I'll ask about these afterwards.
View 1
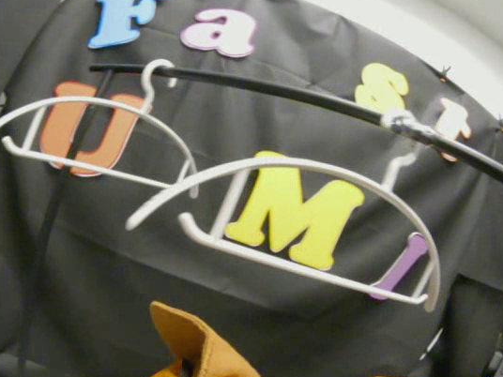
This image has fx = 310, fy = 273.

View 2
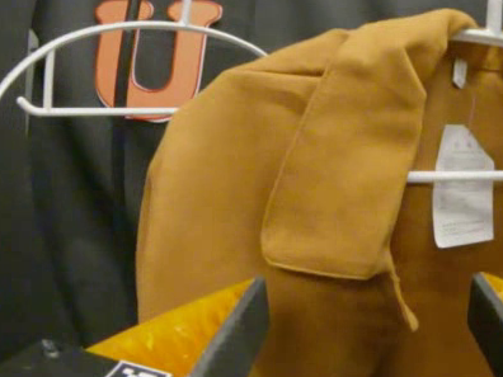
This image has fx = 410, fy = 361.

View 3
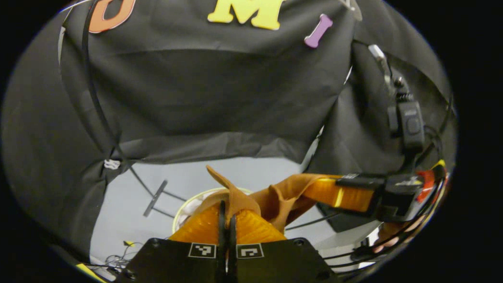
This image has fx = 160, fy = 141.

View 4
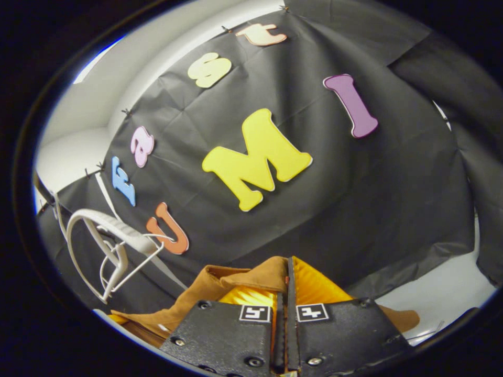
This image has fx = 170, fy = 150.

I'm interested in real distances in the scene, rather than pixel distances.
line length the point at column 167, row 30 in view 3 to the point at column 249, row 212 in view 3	0.680 meters
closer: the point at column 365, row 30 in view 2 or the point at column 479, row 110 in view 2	the point at column 365, row 30 in view 2
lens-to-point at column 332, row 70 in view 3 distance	0.723 meters
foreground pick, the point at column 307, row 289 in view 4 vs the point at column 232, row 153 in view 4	the point at column 307, row 289 in view 4
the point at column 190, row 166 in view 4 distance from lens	0.673 meters
